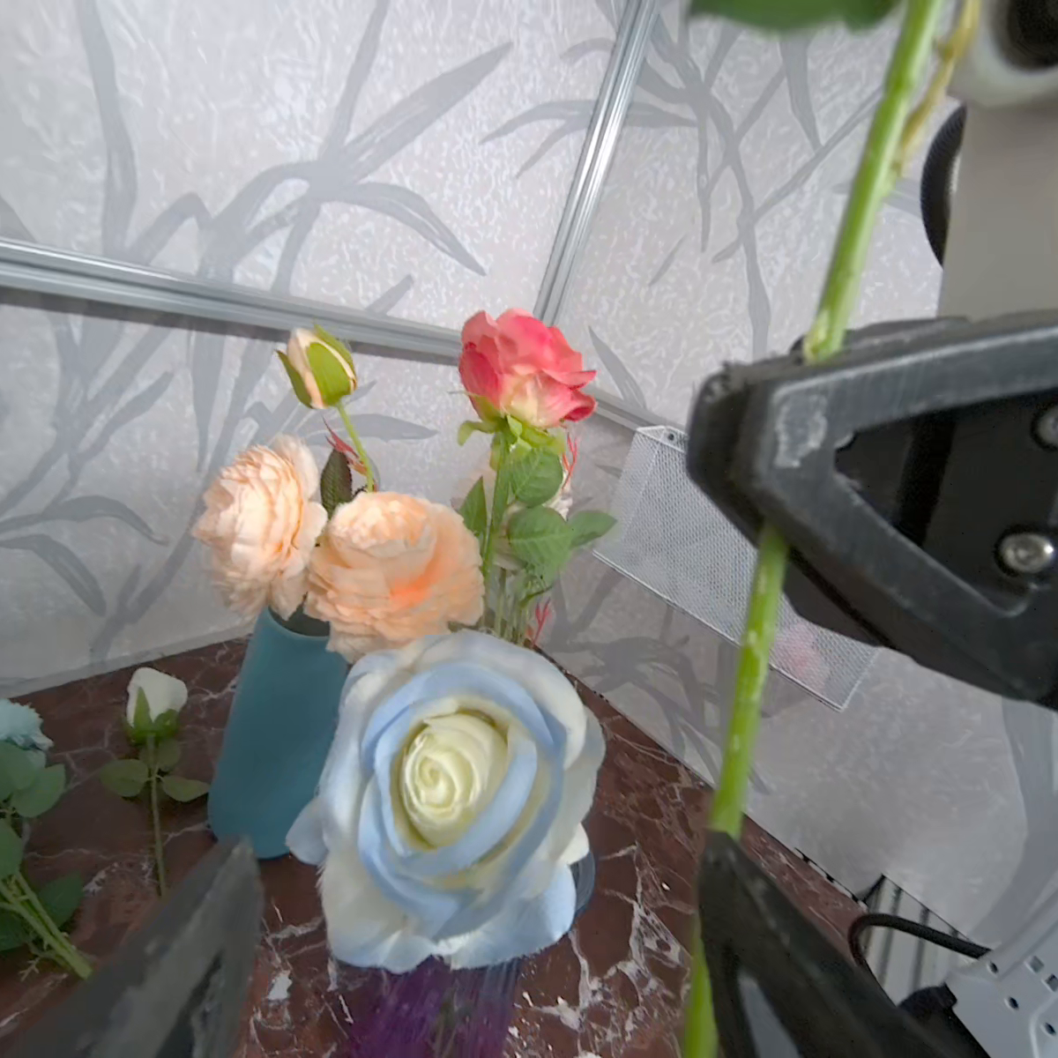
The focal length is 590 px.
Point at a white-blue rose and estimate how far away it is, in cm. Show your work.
Pixel: (441, 831)
Edge pixels: (320, 781), (582, 828)
Span in the image = √((582 − 320)² + (828 − 781)²) = 266 px
True span ≈ 6.8 cm
Distance = focal length × true span ÷ span in the image = 590 × 6.8 ÷ 266 = 15.1 cm
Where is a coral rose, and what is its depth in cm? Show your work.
Pixel: (394, 563)
Edge pixels: (308, 592), (476, 540)
Span in the image = √((476 − 308)² + (592 − 540)²) = 176 px
True span ≈ 7.4 cm
Distance = focal length × true span ÷ span in the image = 590 × 7.4 ÷ 176 = 24.8 cm
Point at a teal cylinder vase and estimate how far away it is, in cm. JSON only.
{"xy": [282, 718], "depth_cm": 46.5}
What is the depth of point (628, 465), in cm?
77.9
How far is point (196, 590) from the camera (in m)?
0.732
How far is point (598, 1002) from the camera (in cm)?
50.1
